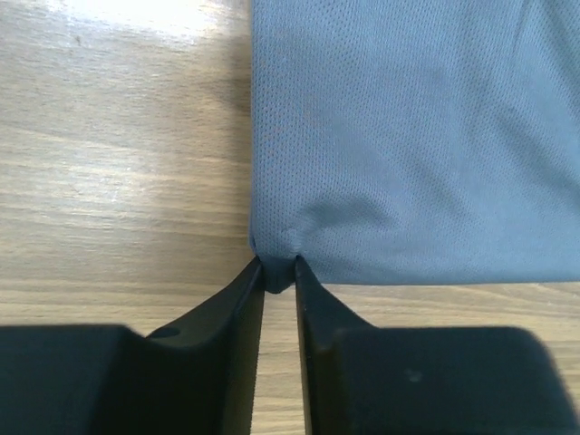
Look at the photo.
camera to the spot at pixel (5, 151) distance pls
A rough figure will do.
About 0.12 m

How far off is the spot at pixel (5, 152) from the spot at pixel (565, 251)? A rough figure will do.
About 0.24 m

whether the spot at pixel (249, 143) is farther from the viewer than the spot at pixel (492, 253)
No

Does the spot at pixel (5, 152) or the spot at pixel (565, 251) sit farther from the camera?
The spot at pixel (565, 251)

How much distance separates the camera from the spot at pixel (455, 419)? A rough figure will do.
About 0.03 m

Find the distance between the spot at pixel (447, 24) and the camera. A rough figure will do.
About 0.12 m

